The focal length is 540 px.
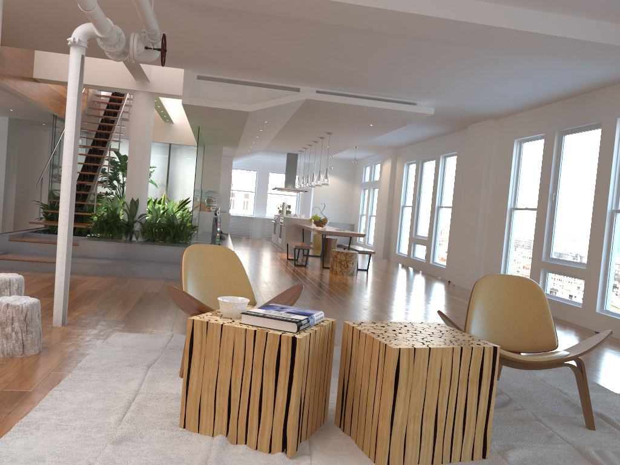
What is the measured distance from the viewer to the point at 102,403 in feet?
8.75

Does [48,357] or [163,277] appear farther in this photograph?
[163,277]

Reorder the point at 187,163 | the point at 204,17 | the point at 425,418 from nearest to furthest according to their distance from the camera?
the point at 425,418, the point at 204,17, the point at 187,163

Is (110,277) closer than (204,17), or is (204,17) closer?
(204,17)

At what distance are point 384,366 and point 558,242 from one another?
5.36m

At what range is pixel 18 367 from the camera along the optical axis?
3097 millimetres

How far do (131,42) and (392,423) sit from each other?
11.7 feet

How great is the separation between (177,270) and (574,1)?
205 inches

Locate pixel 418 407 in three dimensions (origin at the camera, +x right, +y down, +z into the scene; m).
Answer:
(0.46, 0.74, 2.26)

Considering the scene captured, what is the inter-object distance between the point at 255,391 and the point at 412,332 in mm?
786

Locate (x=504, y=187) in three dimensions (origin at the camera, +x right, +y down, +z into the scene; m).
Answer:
(2.91, -0.66, 8.02)

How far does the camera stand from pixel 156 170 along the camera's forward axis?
40.0 feet

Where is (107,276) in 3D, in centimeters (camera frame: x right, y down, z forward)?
(-253, 55, 672)

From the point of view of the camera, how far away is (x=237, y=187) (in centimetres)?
1705

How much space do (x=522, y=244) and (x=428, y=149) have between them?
4040mm

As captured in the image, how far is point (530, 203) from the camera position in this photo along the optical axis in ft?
24.7

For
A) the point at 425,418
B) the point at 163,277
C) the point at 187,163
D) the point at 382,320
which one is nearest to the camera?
the point at 425,418

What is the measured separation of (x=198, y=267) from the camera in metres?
3.75

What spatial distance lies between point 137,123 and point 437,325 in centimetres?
643

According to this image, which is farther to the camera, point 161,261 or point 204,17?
point 161,261

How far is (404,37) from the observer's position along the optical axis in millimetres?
4953

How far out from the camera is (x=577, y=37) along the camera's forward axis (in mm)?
4371

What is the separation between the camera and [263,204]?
56.0ft
